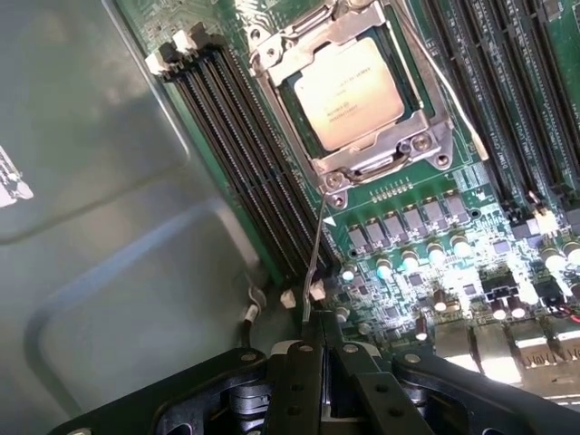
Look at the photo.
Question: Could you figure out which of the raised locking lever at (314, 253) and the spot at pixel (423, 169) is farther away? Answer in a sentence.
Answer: From the camera's viewpoint, the farther of the raised locking lever at (314, 253) and the spot at pixel (423, 169) is the raised locking lever at (314, 253).

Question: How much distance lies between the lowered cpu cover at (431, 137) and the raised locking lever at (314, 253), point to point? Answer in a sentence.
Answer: Measured in 3D, the distance from the lowered cpu cover at (431, 137) to the raised locking lever at (314, 253) is 3.4 inches.

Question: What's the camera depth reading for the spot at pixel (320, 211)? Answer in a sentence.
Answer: Measured from the camera, the spot at pixel (320, 211) is 7.8 inches away.

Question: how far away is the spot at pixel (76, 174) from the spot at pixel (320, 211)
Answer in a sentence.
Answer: Taking depth into account, the spot at pixel (320, 211) and the spot at pixel (76, 174) are 4.6 inches apart.

